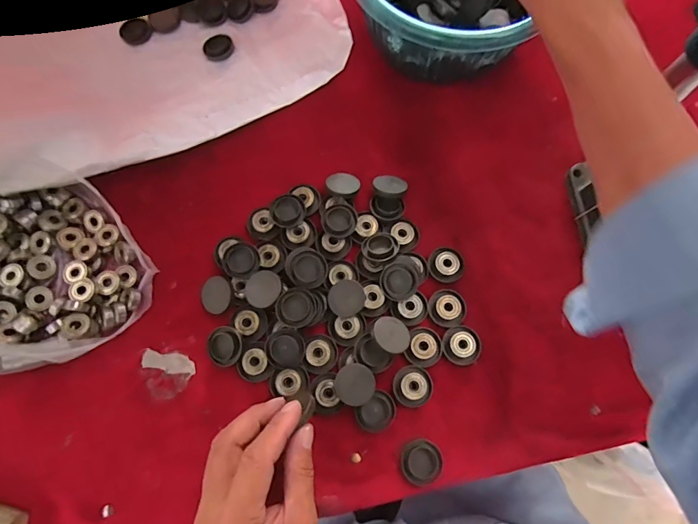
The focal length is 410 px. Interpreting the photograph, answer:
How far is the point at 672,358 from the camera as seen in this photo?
0.761 feet

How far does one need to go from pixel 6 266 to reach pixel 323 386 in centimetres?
29.9

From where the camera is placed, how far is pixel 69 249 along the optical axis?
37.4 centimetres

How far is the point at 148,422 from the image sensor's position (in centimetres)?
34.7

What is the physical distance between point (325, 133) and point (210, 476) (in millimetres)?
309

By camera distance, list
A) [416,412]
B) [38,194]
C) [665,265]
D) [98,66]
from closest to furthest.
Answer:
[665,265]
[416,412]
[38,194]
[98,66]

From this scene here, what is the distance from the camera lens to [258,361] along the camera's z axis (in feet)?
1.15

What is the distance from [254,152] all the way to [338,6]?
0.516 feet

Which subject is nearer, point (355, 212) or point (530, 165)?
point (355, 212)

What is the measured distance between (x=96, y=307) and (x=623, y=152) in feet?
1.35

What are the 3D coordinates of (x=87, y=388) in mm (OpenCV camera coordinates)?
(-221, 107, 347)

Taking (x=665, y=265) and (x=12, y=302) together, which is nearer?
(x=665, y=265)

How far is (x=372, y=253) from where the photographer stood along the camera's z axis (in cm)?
36.6

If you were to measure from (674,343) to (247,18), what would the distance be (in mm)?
488

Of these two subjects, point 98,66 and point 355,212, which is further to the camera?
point 98,66

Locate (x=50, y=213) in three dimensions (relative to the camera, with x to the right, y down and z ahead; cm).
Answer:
(-27.4, -4.5, 37.6)

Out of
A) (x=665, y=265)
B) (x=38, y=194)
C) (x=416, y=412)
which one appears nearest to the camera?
(x=665, y=265)

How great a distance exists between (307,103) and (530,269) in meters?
0.27

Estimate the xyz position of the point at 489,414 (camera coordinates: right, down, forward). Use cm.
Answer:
(11.9, 12.9, 34.7)

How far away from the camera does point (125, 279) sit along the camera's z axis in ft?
1.21

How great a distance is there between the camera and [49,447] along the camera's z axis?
1.115ft

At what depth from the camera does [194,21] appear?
0.45 meters

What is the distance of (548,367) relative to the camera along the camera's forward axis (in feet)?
1.17
